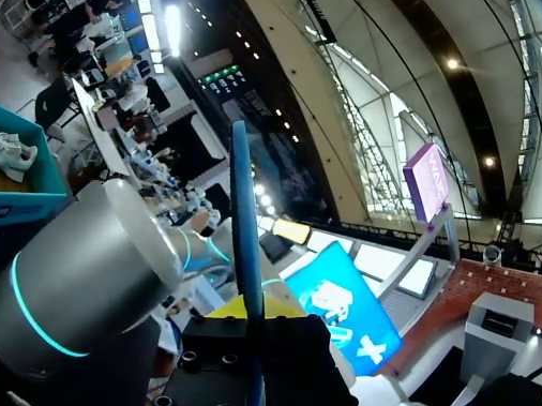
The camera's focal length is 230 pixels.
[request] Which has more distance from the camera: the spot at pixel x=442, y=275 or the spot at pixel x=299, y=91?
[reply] spot at pixel x=299, y=91
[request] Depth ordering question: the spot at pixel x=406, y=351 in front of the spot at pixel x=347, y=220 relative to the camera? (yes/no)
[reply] Yes
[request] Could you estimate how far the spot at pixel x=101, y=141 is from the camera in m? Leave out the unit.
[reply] 1.63
